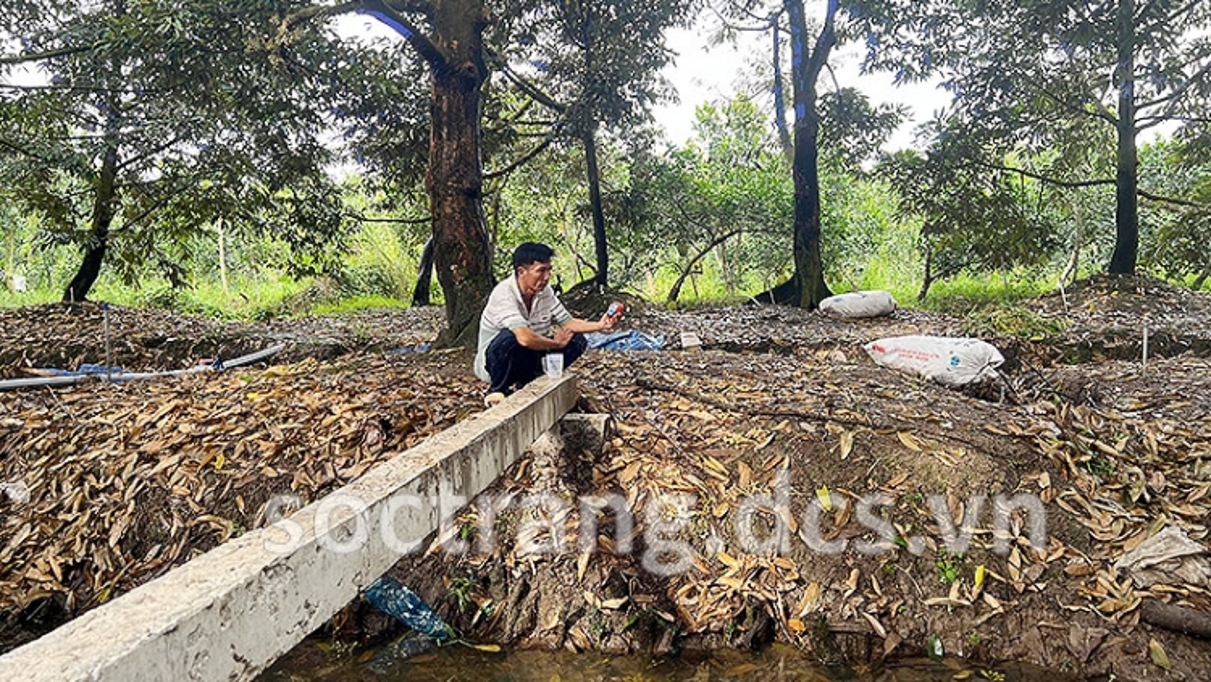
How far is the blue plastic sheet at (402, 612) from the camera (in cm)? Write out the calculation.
Edges: (368, 586), (453, 638)
True span ≈ 40.0 cm
Span in the image = √((453 - 368)² + (638 - 586)²) = 100 px
Focal length ≈ 710 px
Depth = focal length × true span / span in the image = 710 × 40.0 / 100 = 284.0 cm
